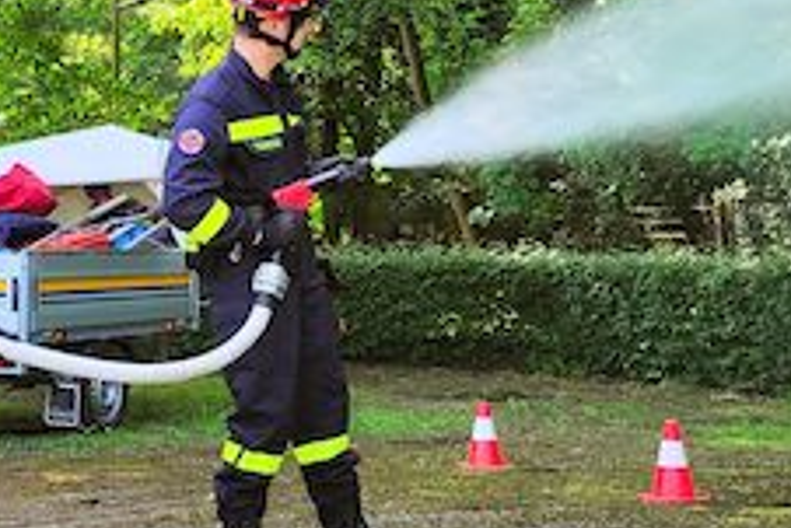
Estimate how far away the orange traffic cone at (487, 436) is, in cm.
846.9
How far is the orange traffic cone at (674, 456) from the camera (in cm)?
721.1
